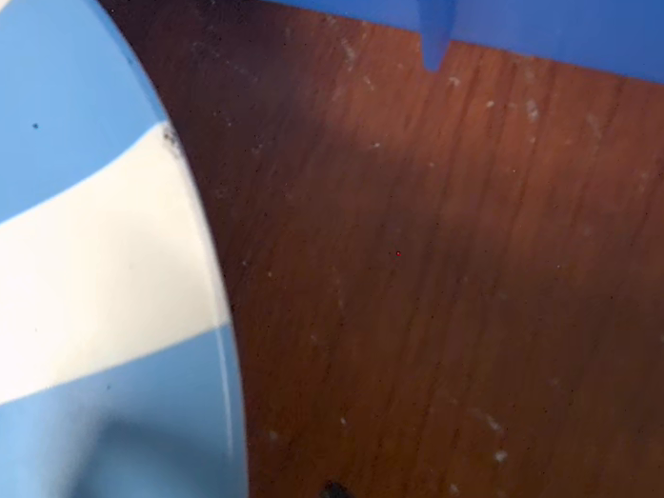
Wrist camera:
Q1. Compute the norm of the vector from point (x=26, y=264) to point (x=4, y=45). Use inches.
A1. ~1.5 inches

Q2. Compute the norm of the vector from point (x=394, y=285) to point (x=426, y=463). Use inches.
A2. ~1.2 inches

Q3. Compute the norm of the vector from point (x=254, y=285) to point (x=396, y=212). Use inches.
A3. ~1.3 inches

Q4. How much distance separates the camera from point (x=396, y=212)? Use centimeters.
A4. ~13.6 centimeters

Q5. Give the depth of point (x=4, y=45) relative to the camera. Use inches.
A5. ~4.1 inches

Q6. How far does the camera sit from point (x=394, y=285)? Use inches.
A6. ~5.4 inches

